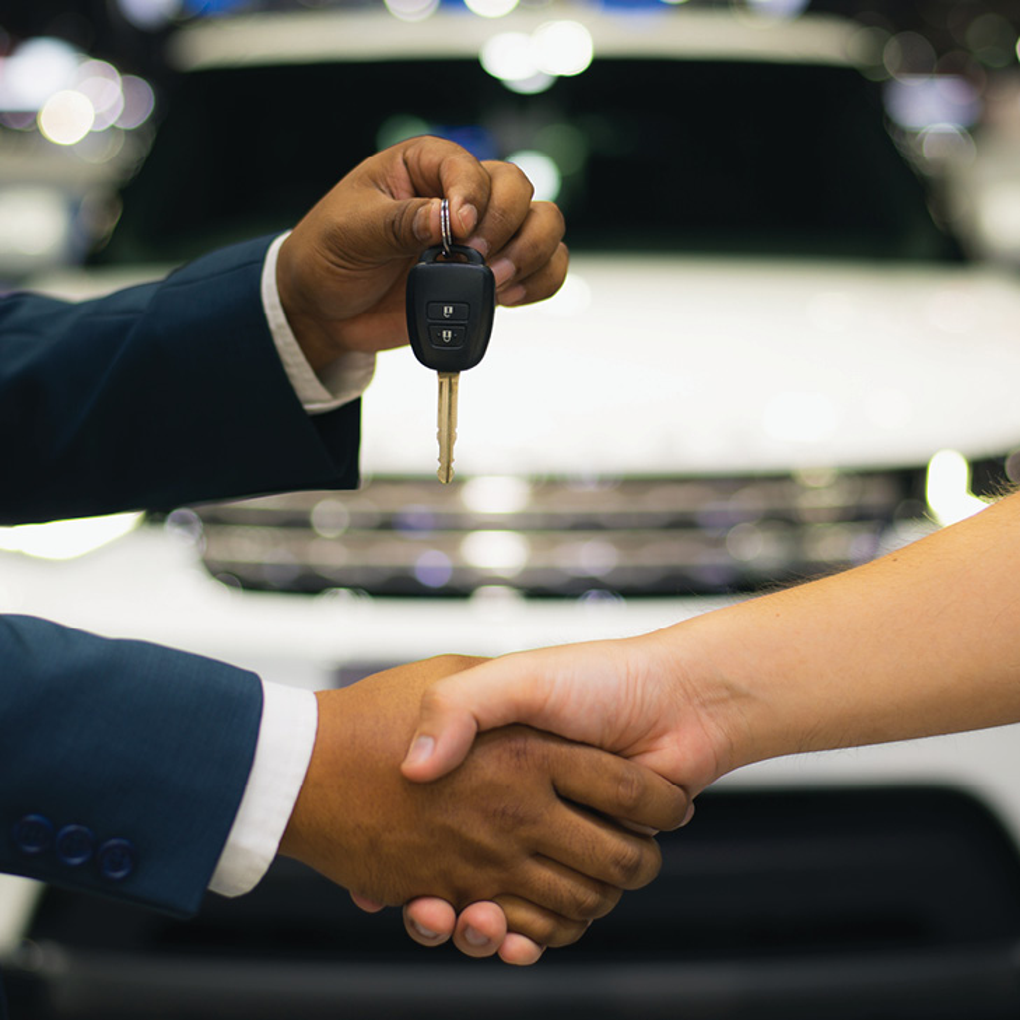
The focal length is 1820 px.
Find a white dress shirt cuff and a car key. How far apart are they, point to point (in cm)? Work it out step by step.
White dress shirt cuff: at (267, 787), depth ~ 68.8 cm
Car key: at (449, 322), depth ~ 67.3 cm
Offset in the image plane ~ 18.8 cm
Depth offset = 68.8 - 67.3 = 1.5 cm
Total distance = sqrt(offset in the image plane**2 + depth offset**2) = sqrt(18.8**2 + 1.5**2) = 18.9 cm
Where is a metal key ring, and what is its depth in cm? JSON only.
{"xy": [445, 228], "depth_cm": 69.1}
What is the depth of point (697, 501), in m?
0.955
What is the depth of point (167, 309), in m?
0.820
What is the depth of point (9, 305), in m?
0.859
